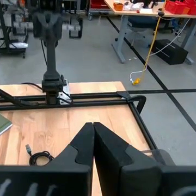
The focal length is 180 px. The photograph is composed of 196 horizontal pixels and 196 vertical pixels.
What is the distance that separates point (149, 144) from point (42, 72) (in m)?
2.05

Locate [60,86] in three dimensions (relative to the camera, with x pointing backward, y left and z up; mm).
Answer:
(-727, 161, 49)

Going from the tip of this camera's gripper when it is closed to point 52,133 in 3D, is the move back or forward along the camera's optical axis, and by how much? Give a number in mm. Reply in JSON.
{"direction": "forward", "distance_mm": 575}

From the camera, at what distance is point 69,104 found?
0.80m

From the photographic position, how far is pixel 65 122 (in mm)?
735

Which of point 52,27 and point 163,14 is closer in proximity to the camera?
point 52,27

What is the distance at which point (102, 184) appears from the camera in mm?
82

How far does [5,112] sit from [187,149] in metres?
1.72

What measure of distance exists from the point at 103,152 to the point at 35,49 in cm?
312.1

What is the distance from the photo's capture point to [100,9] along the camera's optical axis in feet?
13.94

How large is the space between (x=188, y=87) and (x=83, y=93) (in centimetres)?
221.7

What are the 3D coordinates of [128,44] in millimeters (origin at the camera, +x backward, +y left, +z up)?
(-3502, -578, 1035)

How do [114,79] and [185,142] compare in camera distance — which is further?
[114,79]

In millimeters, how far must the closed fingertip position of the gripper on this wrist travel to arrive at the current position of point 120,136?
639

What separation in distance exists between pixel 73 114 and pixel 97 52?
8.198ft

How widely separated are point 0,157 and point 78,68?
215.2 centimetres

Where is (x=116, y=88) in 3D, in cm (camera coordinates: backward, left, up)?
(-94.9, -9.2, 5.0)

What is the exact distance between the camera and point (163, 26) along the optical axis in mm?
4139

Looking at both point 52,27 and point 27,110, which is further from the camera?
point 27,110

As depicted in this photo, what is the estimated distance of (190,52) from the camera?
11.676 feet

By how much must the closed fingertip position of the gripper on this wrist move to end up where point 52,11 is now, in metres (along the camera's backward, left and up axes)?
(-0.330, 0.113, 0.242)

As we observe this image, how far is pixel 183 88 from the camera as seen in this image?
2.60 meters

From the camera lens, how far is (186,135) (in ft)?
6.36

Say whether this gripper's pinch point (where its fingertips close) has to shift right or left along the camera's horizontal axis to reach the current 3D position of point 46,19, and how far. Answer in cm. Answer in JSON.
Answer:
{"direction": "left", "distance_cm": 12.2}

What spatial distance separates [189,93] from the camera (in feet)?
8.32

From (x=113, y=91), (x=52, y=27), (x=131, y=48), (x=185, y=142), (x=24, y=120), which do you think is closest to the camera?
(x=52, y=27)

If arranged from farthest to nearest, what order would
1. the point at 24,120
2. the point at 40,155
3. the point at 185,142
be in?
the point at 185,142
the point at 24,120
the point at 40,155
